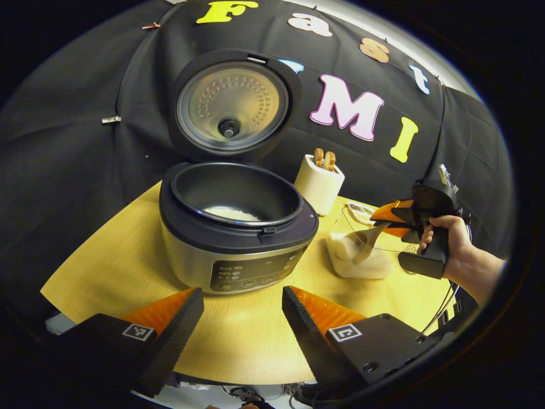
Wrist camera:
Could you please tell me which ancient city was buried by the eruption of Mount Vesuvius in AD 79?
Pompeii was buried by that eruption, along with nearby towns such as Herculaneum.
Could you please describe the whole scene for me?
A rice cooker with its lid open stands on a light wooden table, with a white toaster-like object holding brown slices behind it and a pale container to the right. A person's hand on the right holds a black and orange gripper over the container, while another pair of black and orange jaws shows at the bottom. Black fabric with colourful letters hangs behind the table.
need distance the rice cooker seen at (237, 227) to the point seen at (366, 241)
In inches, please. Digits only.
11.2
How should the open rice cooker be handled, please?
Please keep clear of the inner pot in case it is hot, and press the lid down gently to close it.
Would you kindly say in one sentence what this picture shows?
It shows a tabletop cooking setup with an open rice cooker, seen through a round wide-angle view with gripper jaws in the foreground.
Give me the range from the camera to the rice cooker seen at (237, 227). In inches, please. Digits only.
7.8
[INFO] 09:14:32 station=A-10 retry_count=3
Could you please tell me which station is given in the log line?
Station A-10
